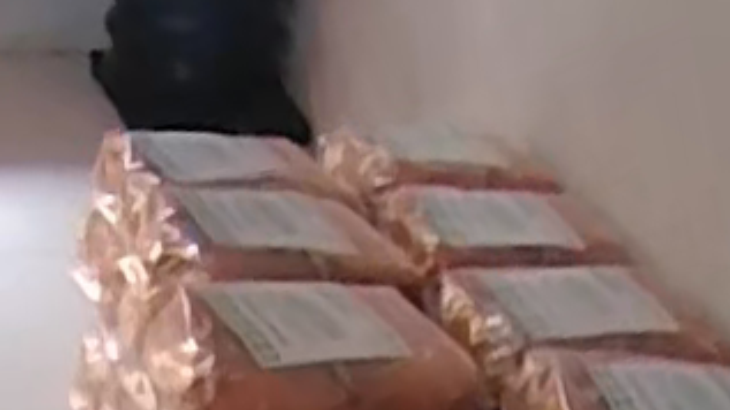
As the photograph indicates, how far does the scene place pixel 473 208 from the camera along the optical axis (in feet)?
3.649

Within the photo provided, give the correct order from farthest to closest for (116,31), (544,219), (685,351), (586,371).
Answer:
(116,31) → (544,219) → (685,351) → (586,371)

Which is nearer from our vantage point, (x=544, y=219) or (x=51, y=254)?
(x=544, y=219)

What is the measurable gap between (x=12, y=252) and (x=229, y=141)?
609 millimetres

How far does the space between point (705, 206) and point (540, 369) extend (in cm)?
35.4

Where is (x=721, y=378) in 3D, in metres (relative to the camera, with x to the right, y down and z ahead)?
(0.203, 0.099, 0.842)

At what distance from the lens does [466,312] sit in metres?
0.958

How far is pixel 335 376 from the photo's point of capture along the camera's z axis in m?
0.824

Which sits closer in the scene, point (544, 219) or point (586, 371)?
point (586, 371)

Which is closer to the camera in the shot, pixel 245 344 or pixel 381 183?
pixel 245 344

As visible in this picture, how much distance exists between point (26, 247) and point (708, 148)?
33.64 inches

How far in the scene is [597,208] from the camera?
1.169m

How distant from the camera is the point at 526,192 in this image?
1.114 metres

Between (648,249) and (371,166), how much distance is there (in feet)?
0.745

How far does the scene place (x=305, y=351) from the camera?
839mm

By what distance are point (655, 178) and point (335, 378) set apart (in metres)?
0.439

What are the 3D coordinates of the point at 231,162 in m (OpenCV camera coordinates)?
(-0.105, -0.034, 1.161)

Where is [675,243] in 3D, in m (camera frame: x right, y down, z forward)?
(0.242, 0.030, 1.154)

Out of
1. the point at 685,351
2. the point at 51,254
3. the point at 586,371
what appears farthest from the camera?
the point at 51,254

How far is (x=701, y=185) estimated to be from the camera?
1147 millimetres

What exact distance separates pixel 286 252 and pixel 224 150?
23.8 cm

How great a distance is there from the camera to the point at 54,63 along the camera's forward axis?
2446 millimetres

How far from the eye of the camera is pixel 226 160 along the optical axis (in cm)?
116.0
